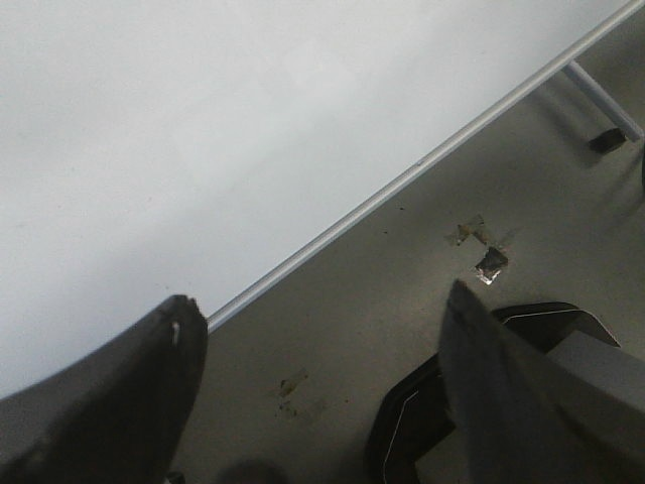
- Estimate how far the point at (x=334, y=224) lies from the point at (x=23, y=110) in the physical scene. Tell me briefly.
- Just about 0.264 metres.
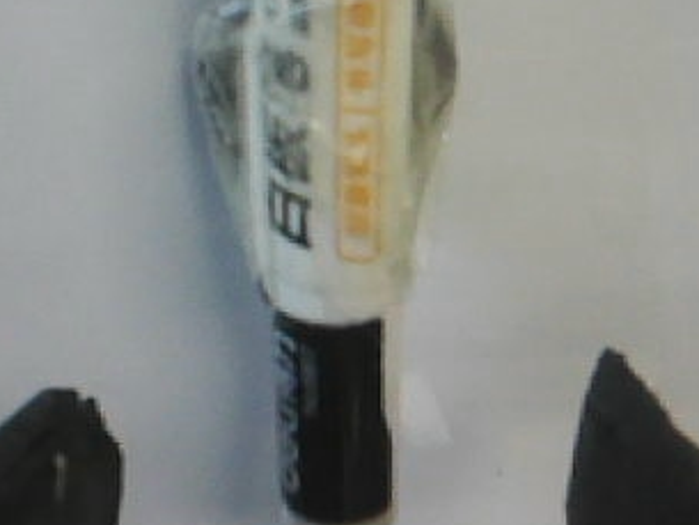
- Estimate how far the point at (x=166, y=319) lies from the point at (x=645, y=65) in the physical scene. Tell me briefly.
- Just about 0.073 metres.
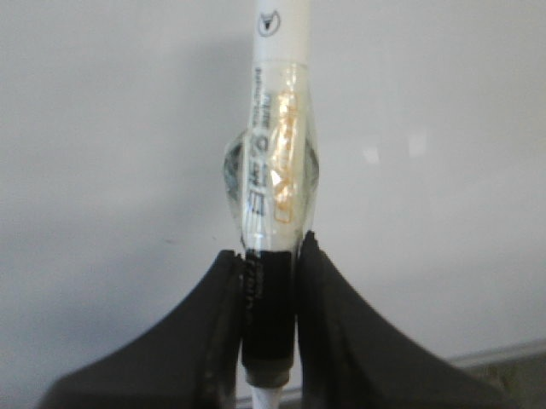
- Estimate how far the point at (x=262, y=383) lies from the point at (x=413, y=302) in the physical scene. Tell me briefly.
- Just about 0.230 metres.
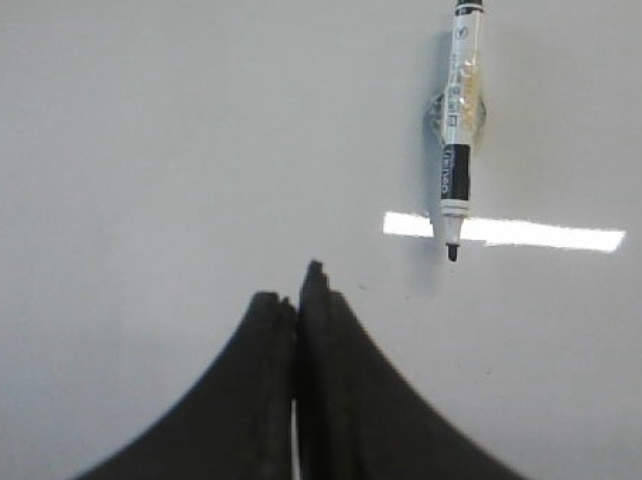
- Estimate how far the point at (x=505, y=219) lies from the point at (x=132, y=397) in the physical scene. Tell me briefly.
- Just about 0.218 metres.
